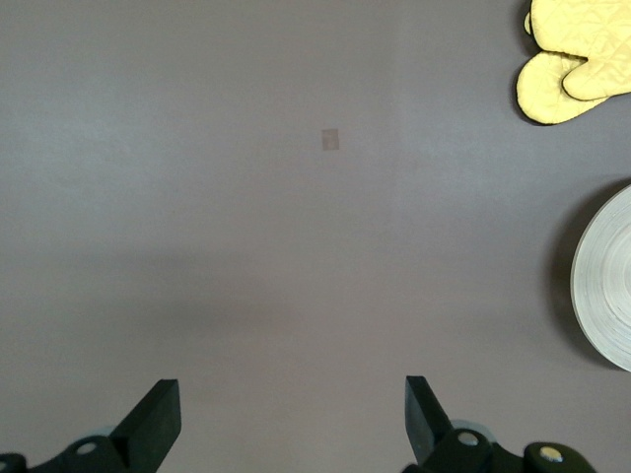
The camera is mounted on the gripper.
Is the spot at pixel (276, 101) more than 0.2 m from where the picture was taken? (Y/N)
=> Y
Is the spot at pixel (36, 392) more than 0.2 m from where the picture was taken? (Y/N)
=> Y
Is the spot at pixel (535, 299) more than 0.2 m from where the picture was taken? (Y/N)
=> Y
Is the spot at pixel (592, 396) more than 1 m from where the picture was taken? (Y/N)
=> N
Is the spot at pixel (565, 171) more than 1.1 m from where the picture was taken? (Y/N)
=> N
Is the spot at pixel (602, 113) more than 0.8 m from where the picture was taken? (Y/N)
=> N
